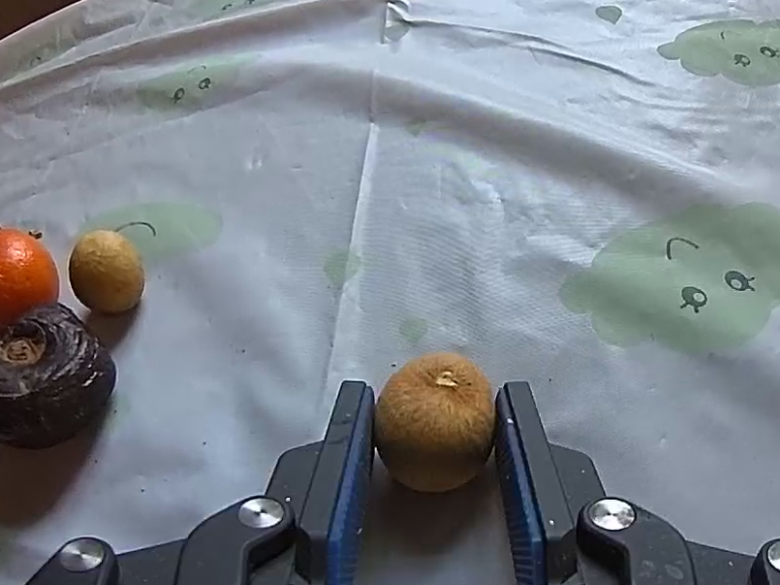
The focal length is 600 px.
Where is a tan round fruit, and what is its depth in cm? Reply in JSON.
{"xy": [433, 408], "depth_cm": 10.9}
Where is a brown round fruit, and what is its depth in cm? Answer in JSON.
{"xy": [40, 378], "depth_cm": 12.6}
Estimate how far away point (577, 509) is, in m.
0.081
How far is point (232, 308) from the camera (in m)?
0.162
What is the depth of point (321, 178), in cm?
19.2
